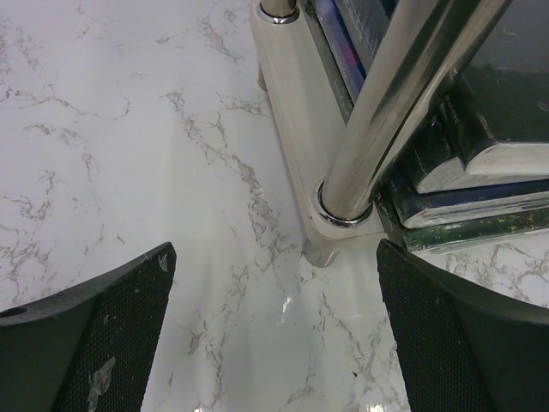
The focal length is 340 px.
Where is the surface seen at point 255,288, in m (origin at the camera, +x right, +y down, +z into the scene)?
(-0.015, 0.051, 0.212)

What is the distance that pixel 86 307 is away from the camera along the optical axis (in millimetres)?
83

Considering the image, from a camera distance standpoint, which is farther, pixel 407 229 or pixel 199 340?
pixel 199 340

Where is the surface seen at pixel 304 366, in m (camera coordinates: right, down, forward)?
(0.014, 0.092, 0.193)

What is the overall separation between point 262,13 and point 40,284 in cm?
23.0

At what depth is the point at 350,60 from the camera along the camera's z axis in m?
0.183

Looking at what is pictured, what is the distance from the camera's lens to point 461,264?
0.231m

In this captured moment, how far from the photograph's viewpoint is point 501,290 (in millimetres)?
225

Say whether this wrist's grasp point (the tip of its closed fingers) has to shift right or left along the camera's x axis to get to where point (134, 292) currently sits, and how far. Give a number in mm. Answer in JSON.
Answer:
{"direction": "left", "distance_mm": 46}

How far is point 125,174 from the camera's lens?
0.242 meters

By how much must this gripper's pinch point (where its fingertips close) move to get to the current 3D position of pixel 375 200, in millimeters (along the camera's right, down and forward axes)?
(50, -22, 18)

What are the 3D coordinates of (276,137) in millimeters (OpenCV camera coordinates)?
(-2, -56, 269)

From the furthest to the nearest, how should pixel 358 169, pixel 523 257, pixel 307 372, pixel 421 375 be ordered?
1. pixel 523 257
2. pixel 307 372
3. pixel 358 169
4. pixel 421 375

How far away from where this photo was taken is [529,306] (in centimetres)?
8.0

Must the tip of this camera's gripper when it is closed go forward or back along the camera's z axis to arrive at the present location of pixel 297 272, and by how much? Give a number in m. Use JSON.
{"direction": "forward", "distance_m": 0.070}

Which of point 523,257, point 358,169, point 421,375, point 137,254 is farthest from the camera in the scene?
point 523,257

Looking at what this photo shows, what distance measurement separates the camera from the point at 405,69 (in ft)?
0.303

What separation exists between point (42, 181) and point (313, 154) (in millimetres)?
192

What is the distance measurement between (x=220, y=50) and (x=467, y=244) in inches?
10.43

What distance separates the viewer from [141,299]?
11.4 centimetres

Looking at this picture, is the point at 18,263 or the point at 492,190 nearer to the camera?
the point at 492,190

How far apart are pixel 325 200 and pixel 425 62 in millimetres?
84

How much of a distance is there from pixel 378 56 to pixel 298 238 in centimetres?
14.7

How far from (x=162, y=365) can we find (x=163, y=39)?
276mm

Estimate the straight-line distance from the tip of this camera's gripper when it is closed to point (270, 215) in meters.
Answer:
0.088

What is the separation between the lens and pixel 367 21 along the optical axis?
0.539 ft

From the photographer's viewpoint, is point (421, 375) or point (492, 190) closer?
point (421, 375)
